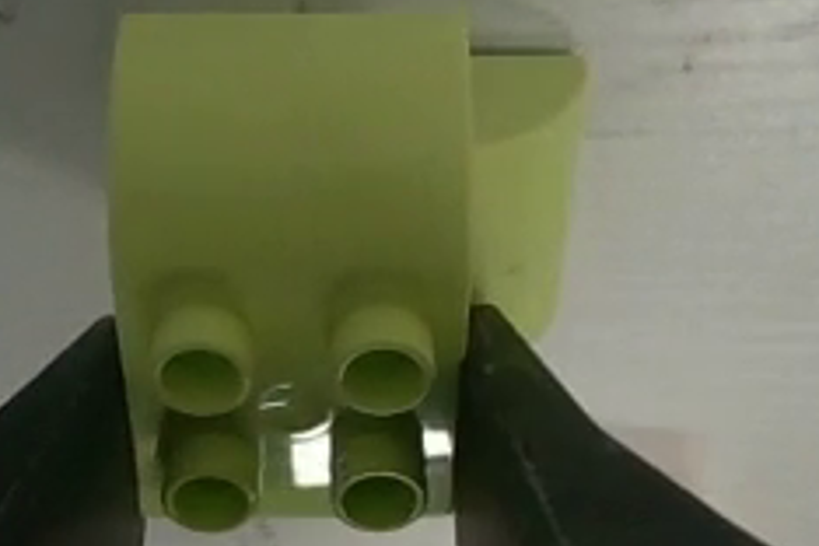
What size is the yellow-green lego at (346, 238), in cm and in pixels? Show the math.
Actual size ≈ 4.9 cm
Edges: (346, 15), (346, 519)
Apparent size = 519 − 15 = 504 px
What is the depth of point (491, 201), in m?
0.154
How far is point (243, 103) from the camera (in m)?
0.121
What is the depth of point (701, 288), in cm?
17.3
